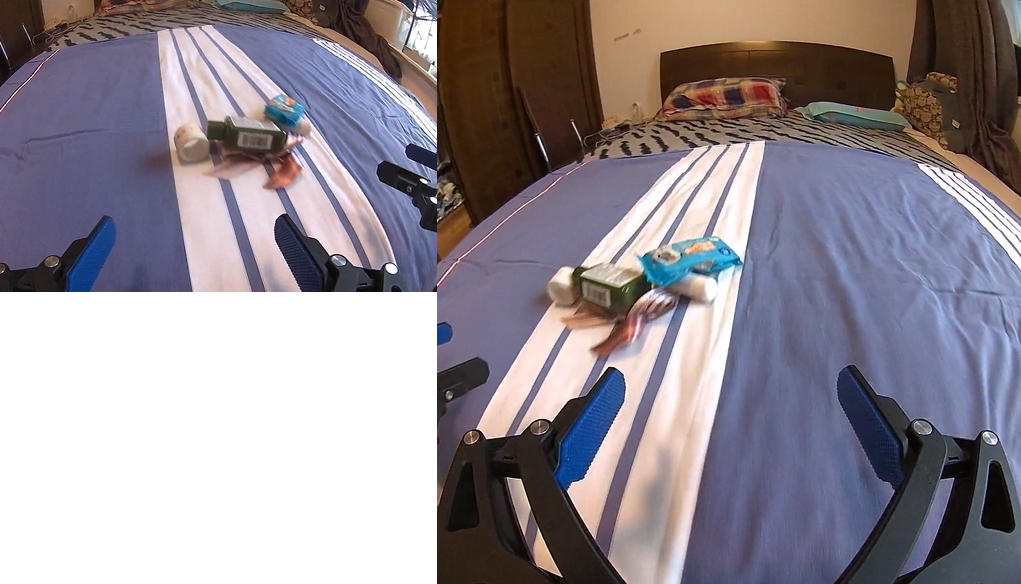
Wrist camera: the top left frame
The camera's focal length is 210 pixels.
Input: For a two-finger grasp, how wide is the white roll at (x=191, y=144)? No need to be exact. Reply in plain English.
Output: 3 centimeters, roughly.
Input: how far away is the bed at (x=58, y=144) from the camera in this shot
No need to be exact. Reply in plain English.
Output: Close to 24 centimeters.
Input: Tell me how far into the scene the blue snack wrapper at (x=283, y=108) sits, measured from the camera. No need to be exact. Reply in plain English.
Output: That's 23 centimeters.
